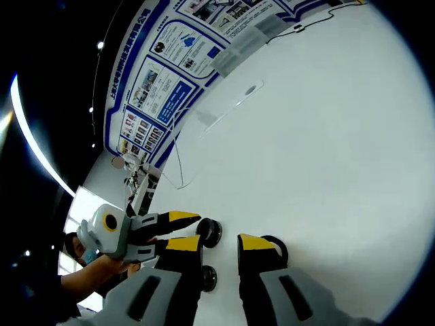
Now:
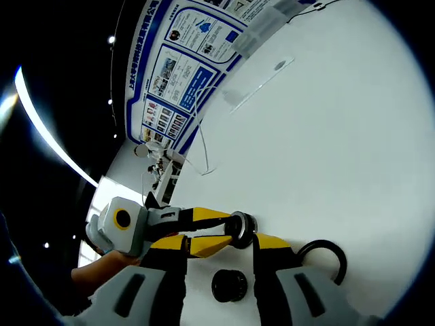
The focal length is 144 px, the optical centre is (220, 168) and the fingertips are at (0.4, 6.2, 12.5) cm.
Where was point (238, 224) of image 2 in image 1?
[207, 228]
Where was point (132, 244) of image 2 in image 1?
[118, 245]
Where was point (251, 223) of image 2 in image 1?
[217, 227]
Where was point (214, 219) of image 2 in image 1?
[187, 219]
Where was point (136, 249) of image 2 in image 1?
[122, 250]
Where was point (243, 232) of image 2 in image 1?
[210, 234]
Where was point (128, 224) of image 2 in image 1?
[115, 227]
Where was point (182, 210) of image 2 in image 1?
[160, 215]
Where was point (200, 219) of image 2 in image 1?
[175, 219]
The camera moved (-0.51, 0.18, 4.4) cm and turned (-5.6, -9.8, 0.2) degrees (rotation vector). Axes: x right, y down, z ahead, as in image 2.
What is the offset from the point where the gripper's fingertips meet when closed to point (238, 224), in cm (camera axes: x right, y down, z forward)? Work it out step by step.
Same point in image 1: (207, 228)
Lens distortion: too large to triangulate
Depth by eye ~ 14.8 cm
Right of the camera ~ 2.0 cm
Down from the camera ~ 6.2 cm
From the fingertips = (right, down, depth) - fingertips = (2.0, 6.2, 14.8) - (0.4, 6.2, 12.5) = (1.6, 0.0, 2.3) cm
Would closing now pinch that exact spot? no
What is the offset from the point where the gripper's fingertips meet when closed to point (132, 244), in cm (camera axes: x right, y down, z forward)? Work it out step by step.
Same point in image 1: (118, 245)
Lens distortion: too large to triangulate
Depth by eye ~ 13.2 cm
Right of the camera ~ -10.5 cm
Down from the camera ~ 9.2 cm
From the fingertips = (right, down, depth) - fingertips = (-10.5, 9.2, 13.2) - (0.4, 6.2, 12.5) = (-10.9, 3.0, 0.7) cm
Would closing now pinch that exact spot? no
